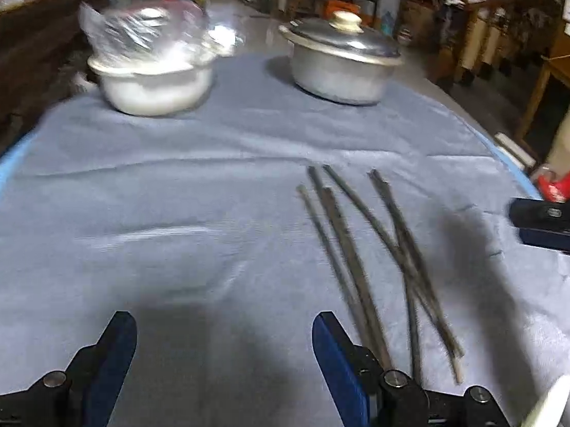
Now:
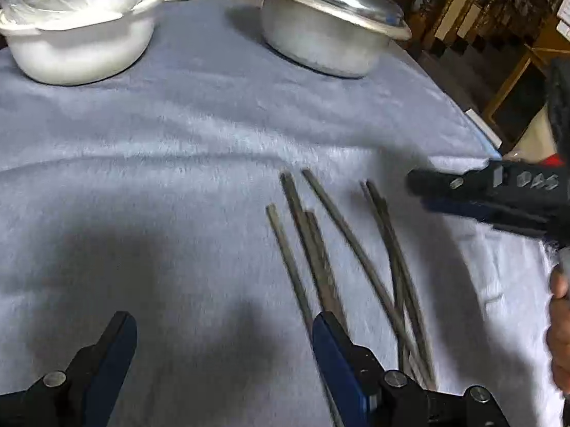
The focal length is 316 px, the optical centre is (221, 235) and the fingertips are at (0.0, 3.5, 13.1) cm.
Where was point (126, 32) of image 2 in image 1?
[194, 77]
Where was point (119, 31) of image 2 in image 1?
[190, 77]
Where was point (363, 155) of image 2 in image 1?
[370, 155]
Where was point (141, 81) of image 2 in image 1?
[205, 115]
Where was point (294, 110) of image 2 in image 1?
[317, 129]
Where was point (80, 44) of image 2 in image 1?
[162, 86]
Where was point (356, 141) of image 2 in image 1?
[365, 147]
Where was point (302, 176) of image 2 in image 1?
[323, 169]
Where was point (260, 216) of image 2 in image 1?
[293, 192]
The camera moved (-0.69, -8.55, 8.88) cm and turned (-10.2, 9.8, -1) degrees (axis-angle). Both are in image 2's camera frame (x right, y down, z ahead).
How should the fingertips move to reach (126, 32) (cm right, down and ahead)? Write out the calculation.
Same point in image 1: (194, 77)
Lens distortion: too large to triangulate
Estimated depth: about 23.5 cm
Right of the camera: about -8.8 cm
Down from the camera: about -18.6 cm
Offset = (right, down, depth) - fingertips = (-8.8, -18.6, 23.5) - (0.0, 3.5, 13.1) = (-8.8, -22.1, 10.4) cm
Would closing now pinch that exact spot? no
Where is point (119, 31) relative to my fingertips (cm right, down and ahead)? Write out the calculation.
Same point in image 1: (190, 77)
Lens distortion: too large to triangulate
Estimated depth: about 22.9 cm
Right of the camera: about -9.2 cm
Down from the camera: about -18.3 cm
Offset = (right, down, depth) - fingertips = (-9.2, -18.3, 22.9) - (0.0, 3.5, 13.1) = (-9.2, -21.8, 9.8) cm
Would closing now pinch that exact spot? no
